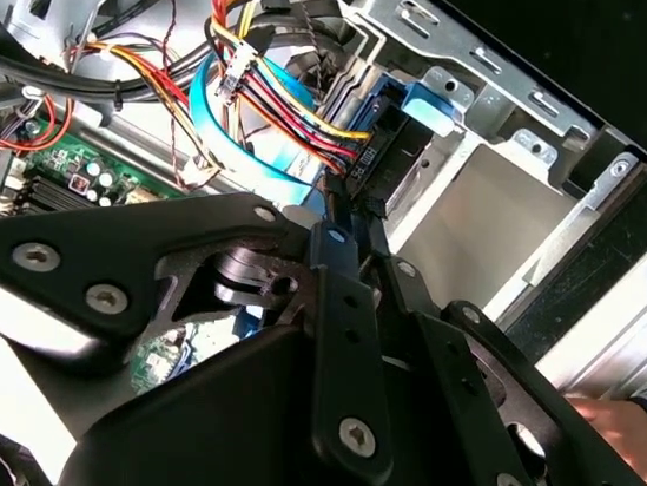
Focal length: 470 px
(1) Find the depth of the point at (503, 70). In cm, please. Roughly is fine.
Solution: Approximately 13 cm
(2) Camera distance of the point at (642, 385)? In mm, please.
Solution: Approximately 404 mm
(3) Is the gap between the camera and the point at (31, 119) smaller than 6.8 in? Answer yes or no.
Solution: No
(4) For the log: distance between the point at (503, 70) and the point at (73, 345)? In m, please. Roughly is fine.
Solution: Approximately 0.13 m
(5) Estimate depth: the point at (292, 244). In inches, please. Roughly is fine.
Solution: Approximately 5 in
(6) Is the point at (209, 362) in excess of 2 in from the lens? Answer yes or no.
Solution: Yes
